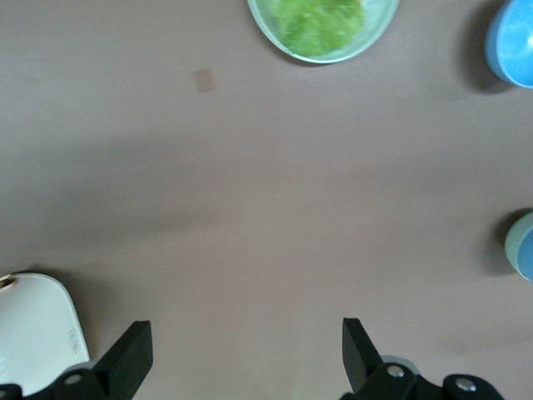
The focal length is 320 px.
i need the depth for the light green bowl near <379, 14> I'd say 43.8 centimeters.
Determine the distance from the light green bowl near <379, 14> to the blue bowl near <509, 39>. Just about 20.1 centimeters.
